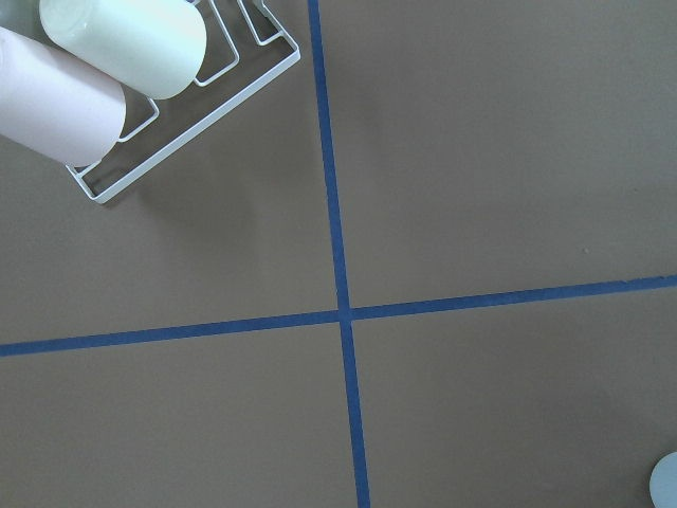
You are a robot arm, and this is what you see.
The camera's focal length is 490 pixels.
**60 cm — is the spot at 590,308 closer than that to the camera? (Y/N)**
Y.

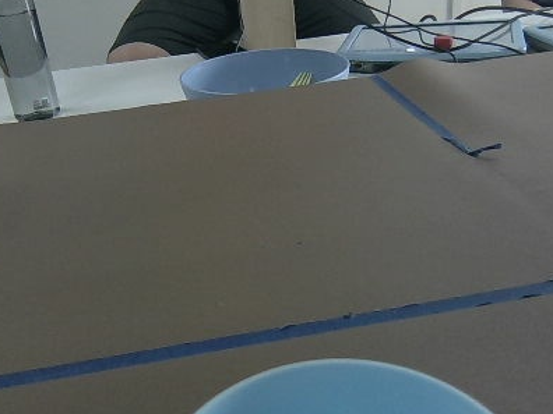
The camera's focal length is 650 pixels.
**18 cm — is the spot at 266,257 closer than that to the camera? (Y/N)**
N.

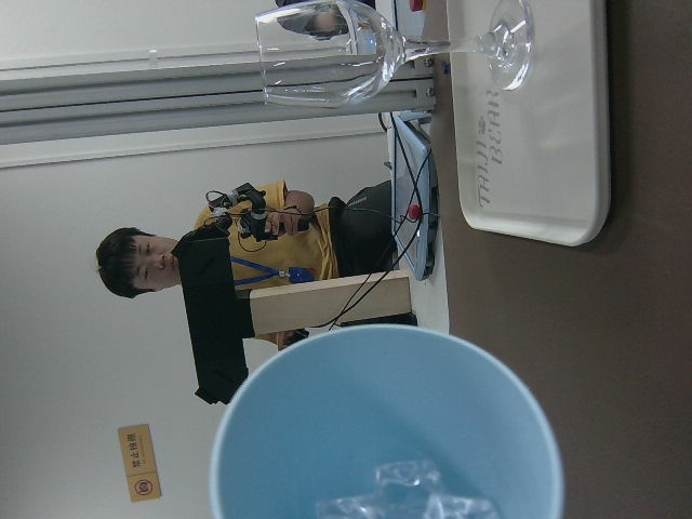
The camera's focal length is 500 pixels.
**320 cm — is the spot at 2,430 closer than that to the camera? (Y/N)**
Y.

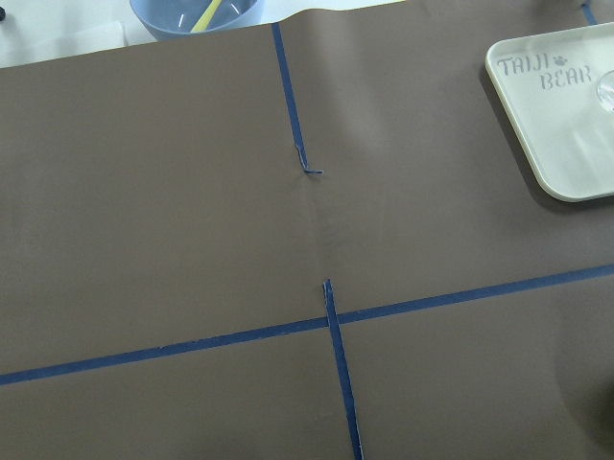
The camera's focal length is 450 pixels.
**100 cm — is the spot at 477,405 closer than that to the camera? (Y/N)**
Y.

